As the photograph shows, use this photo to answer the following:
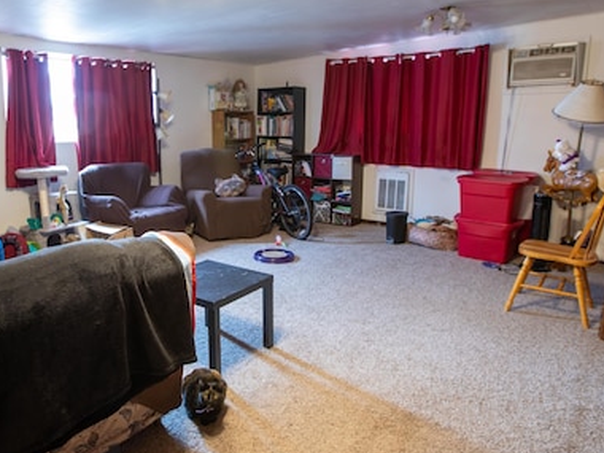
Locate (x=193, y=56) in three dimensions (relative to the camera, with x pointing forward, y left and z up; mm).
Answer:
(5341, 1386, 2142)

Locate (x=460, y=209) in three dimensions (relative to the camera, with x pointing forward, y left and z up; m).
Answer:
(4.88, -1.57, 0.20)

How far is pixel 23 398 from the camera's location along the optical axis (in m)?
1.12

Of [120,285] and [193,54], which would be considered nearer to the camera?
[120,285]

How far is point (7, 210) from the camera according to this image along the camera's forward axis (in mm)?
3877

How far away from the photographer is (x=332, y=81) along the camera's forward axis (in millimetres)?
5554

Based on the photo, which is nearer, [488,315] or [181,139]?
[488,315]

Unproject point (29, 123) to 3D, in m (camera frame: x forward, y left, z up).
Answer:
(3.88, 2.63, 1.00)

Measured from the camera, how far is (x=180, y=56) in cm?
525

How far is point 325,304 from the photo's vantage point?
3.21 metres

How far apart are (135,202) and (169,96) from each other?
1.42 m

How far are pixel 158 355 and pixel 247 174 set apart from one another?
186 inches

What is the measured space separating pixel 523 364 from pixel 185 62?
15.5ft

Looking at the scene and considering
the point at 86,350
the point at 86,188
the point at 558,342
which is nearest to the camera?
the point at 86,350

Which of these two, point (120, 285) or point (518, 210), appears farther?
point (518, 210)

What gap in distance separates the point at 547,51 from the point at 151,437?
15.0ft

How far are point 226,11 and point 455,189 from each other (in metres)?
3.16

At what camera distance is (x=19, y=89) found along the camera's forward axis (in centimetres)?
376

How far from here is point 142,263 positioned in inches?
56.8

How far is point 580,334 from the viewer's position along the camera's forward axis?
2.94m

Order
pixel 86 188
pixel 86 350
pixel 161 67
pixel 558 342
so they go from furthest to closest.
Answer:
pixel 161 67
pixel 86 188
pixel 558 342
pixel 86 350

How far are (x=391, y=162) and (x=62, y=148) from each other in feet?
12.2

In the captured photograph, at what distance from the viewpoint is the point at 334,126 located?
5678 mm
